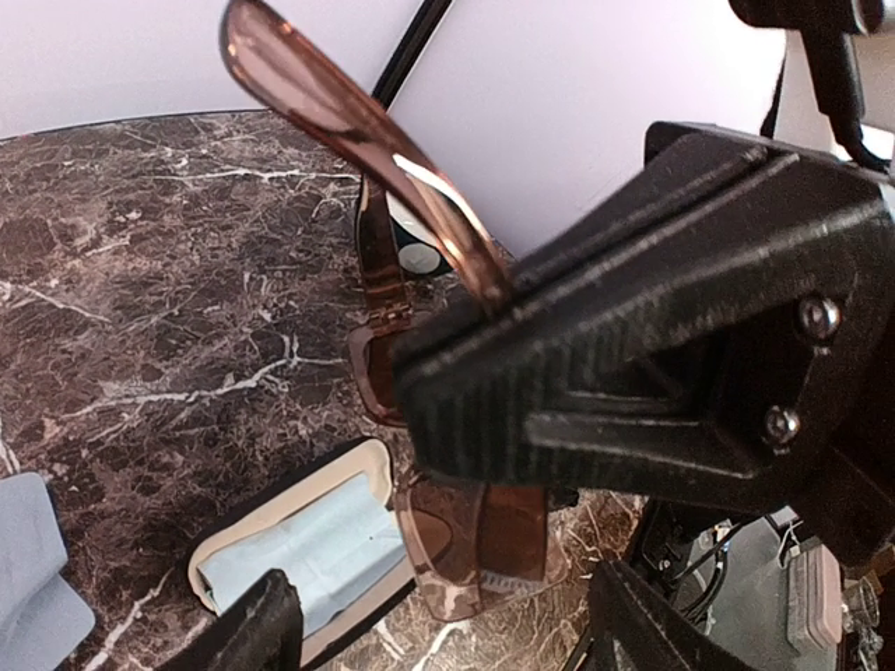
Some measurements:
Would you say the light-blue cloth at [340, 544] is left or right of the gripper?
left

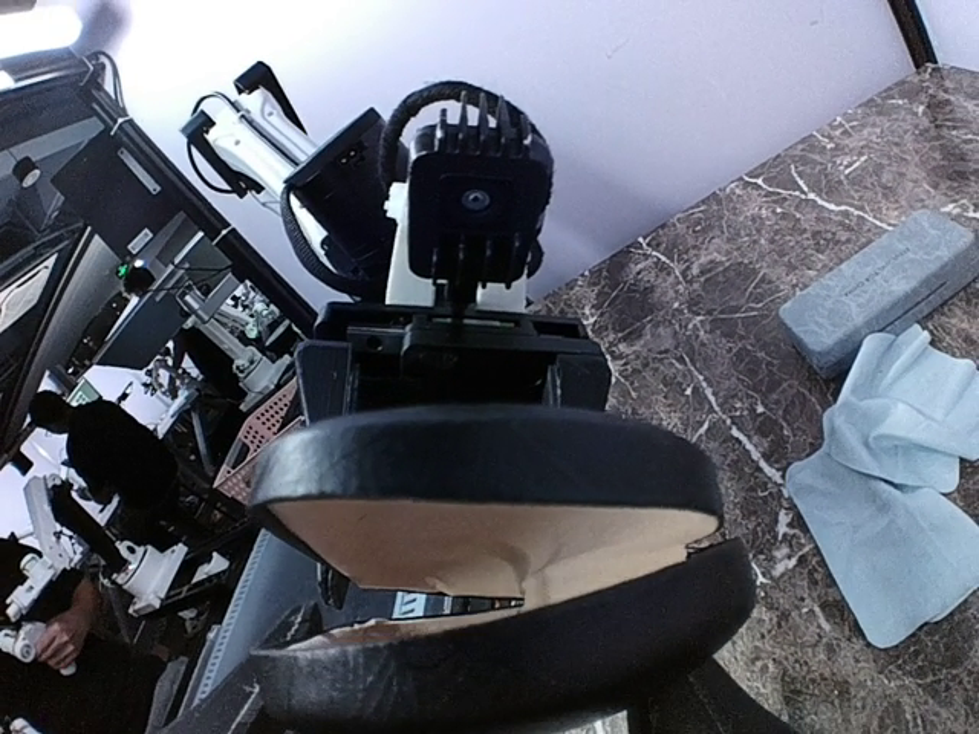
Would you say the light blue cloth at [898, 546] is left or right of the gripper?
right

